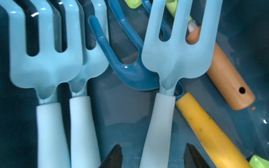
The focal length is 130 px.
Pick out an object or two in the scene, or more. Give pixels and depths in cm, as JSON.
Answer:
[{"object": "pale-blue rake", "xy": [174, 58], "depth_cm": 11.5}]

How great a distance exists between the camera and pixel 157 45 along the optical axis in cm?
12.2

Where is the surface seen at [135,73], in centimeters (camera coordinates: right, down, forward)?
(0.1, -0.9, 12.8)

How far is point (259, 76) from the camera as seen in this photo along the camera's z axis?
0.364 feet

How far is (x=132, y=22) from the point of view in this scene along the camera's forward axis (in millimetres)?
145

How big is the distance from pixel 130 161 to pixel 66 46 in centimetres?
12.7

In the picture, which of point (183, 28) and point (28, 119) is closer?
point (183, 28)

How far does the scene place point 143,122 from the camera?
137 millimetres

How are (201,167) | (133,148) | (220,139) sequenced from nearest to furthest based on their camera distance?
(201,167) → (220,139) → (133,148)

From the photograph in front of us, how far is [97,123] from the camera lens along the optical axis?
0.471 ft

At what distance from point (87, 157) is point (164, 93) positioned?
8.4 cm

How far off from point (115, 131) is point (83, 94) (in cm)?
4.6

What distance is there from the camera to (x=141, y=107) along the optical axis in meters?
0.138

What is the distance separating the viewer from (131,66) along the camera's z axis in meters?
0.130

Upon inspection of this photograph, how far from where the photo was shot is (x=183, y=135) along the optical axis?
0.129 m

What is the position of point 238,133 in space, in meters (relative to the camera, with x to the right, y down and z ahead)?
(0.103, 0.046, 0.121)

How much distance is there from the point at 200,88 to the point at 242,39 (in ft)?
0.195

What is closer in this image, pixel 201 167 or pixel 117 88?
pixel 201 167
